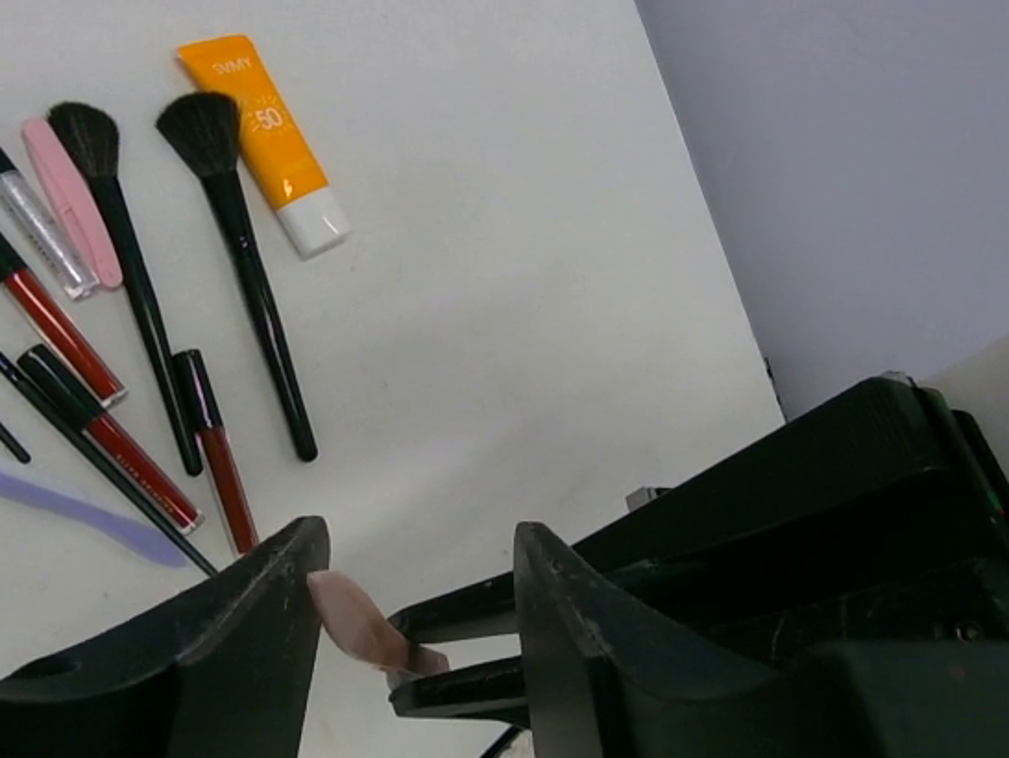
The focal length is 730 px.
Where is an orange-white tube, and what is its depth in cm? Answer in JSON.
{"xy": [222, 65], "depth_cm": 35.9}
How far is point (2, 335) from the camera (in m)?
0.298
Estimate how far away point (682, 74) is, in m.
0.663
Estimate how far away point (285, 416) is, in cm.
37.2
